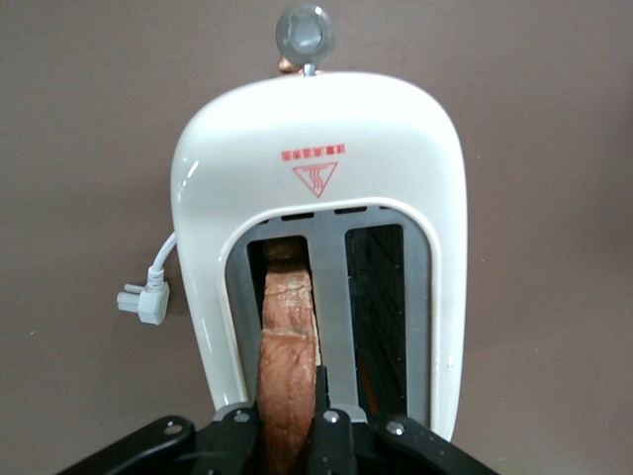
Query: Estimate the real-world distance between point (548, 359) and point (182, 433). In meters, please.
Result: 0.409 m
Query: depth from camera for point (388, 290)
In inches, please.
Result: 7.1 in
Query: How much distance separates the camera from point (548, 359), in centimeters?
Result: 40.0 cm
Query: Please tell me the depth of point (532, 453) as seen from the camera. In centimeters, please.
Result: 44.6 cm
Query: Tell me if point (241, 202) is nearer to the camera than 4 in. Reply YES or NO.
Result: NO
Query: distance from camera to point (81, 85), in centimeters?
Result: 27.2 cm
